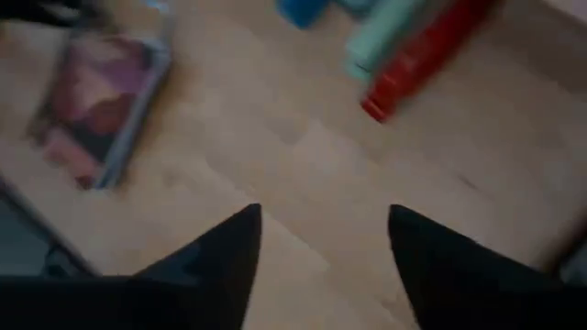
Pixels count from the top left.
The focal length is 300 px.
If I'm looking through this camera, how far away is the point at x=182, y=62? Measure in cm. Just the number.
40.8

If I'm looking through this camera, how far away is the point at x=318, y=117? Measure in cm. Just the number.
36.4

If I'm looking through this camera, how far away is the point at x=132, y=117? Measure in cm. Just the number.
38.6

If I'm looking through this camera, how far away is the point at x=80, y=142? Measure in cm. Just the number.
40.8

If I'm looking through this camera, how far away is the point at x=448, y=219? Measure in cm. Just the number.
32.8

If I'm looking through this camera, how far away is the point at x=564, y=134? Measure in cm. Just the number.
30.1

